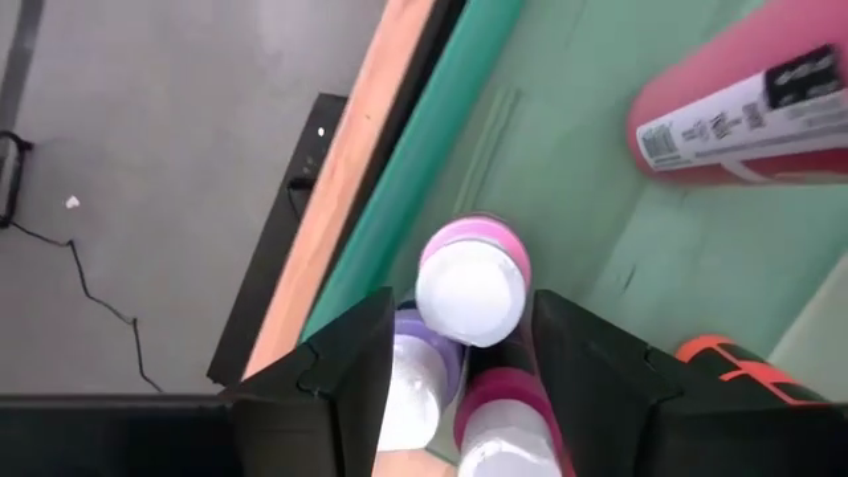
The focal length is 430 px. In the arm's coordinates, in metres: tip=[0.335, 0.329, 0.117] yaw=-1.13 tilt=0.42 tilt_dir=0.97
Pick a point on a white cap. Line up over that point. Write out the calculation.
White cap: at (471, 280)
Going straight down, the gripper lands at: (466, 316)
Error right in the picture ≈ 0.003 m
Error up in the picture ≈ 0.011 m
Picture right, in the arm's axes = (cos(yaw), sin(yaw)) = (cos(-1.13), sin(-1.13)) = (0.427, -0.904)
Picture up, in the arm's axes = (-sin(yaw), cos(yaw)) = (0.904, 0.427)
Move = error right × picture right + error up × picture up = 0.003 × (0.427, -0.904) + 0.011 × (0.904, 0.427) = (0.011, 0.002) m
Target = tip + move = (0.335, 0.329) + (0.011, 0.002) = (0.346, 0.331) m
Distance to move = √(0.011² + 0.002²) = 0.011 m
Already lined up (within 0.02 m)? 0.011 < 0.02, so yes
